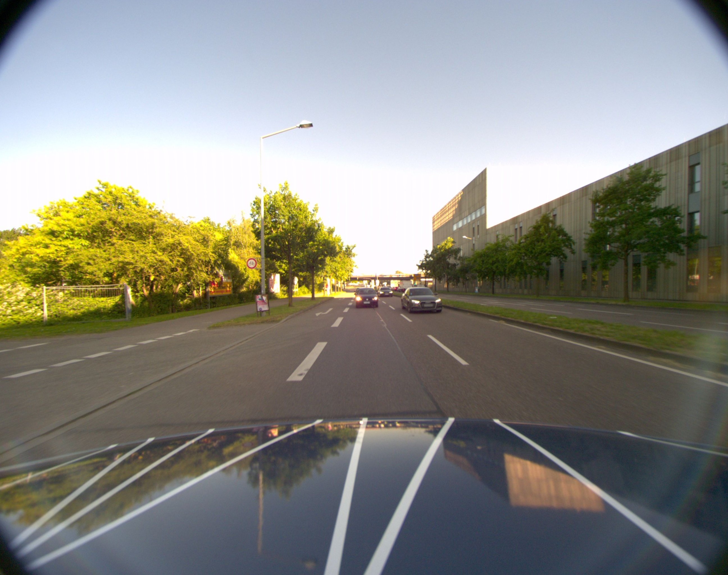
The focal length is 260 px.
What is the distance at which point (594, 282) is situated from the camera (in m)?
30.2

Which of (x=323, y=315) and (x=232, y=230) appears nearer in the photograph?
(x=323, y=315)

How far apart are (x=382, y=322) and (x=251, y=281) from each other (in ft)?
69.1

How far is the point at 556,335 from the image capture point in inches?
281

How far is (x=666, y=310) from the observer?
1579 cm

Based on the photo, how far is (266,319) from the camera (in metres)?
13.3

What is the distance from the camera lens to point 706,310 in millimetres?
14370

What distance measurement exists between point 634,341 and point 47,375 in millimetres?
12684

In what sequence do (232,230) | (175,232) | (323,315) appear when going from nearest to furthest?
(323,315)
(175,232)
(232,230)

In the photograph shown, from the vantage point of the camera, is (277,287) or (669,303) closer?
(669,303)

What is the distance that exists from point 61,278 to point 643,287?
1846 inches

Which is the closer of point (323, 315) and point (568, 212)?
point (323, 315)

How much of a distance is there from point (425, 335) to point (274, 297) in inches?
1204

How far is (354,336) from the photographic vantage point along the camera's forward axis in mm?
8639

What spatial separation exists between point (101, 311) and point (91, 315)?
42cm

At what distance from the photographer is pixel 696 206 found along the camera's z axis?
21043 millimetres

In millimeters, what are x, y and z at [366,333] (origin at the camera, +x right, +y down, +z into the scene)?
(39, 1529, 9179)

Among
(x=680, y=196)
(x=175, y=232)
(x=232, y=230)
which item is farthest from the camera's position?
(x=232, y=230)

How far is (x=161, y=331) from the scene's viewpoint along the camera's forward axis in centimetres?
1035

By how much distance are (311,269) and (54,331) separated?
20.2 m

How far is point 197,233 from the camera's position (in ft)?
61.3

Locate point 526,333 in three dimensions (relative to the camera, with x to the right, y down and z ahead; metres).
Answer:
(5.11, 1.35, 8.10)

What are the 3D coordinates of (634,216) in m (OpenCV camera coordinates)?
(19.32, -5.34, 18.37)
